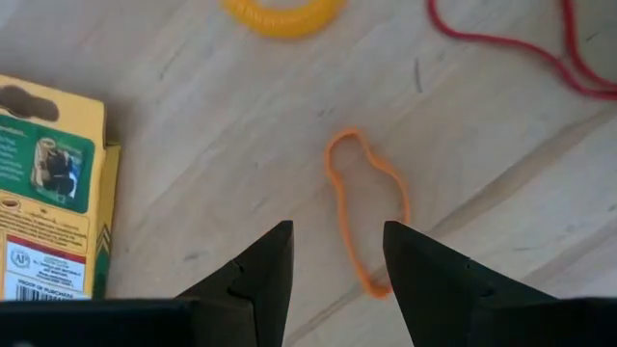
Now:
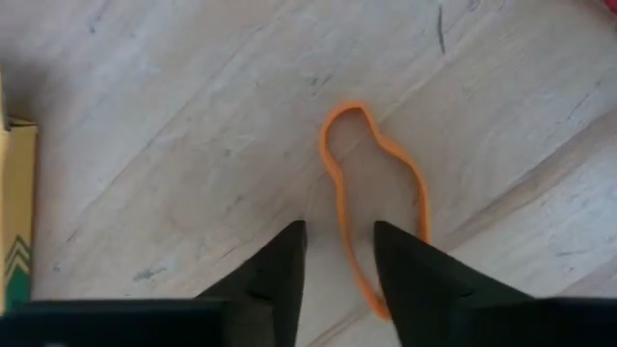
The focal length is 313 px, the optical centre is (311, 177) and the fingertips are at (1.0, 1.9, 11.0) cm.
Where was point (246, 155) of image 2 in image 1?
[270, 167]
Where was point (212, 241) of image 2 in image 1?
[242, 232]
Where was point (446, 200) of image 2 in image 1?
[424, 205]
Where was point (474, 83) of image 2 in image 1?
[444, 114]
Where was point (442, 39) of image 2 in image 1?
[418, 81]
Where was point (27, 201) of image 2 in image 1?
[111, 199]
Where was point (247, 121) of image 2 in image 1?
[271, 142]
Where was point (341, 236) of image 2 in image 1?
[341, 231]
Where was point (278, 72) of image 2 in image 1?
[294, 106]
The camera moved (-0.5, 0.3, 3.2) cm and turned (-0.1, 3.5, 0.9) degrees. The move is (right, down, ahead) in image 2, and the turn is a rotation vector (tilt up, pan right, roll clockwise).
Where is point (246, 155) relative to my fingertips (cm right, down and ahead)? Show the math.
Match in image 1: (270, 167)
Lens distortion: small
Corrected for the turn = (270, 167) rotated by (0.1, -3.5, -0.9) degrees = (250, 167)
Shift in y = 167 − 155 = 12 px
Pixels from centre = 167 − 177 = -10 px
Depth = (focal length × move down − pixels from centre × move ahead) / shift = (313 × 0.3 − (-10) × 3.2) / 12 = (93.9 − (-32)) / 12 = 125.9 / 12 = 10.5 cm
Right of the camera = (x − centre x) × depth / focal length = (246 − 311) × 10.5 / 313 = -2.2 cm
Down from the camera = (y − centre y) × depth / focal length = (155 − 177) × 10.5 / 313 = -0.7 cm
From the fingertips = (right, down, depth) − fingertips = (-2.2, -0.7, 10.5) − (1.0, 1.9, 11.0) = (-3.2, -2.6, -0.5) cm
Between the fingers? no
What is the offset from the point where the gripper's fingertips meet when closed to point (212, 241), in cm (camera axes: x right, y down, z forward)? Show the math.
Match in image 1: (242, 232)
Lens distortion: small
Corrected for the turn = (242, 232) rotated by (0.1, -3.5, -0.9) degrees = (223, 234)
Shift in x = 223 − 212 = 11 px
Pixels from centre = 223 − 311 = -88 px
Depth = (focal length × move right − pixels from centre × move ahead) / shift = (313 × (-0.5) − (-88) × 3.2) / 11 = (-156.5 − (-281.6)) / 11 = 125.1 / 11 = 11.4 cm
Right of the camera = (x − centre x) × depth / focal length = (212 − 311) × 11.4 / 313 = -3.6 cm
Down from the camera = (y − centre y) × depth / focal length = (241 − 177) × 11.4 / 313 = 2.3 cm
From the fingertips = (right, down, depth) − fingertips = (-3.6, 2.3, 11.4) − (1.0, 1.9, 11.0) = (-4.6, 0.4, 0.4) cm
Between the fingers? maybe
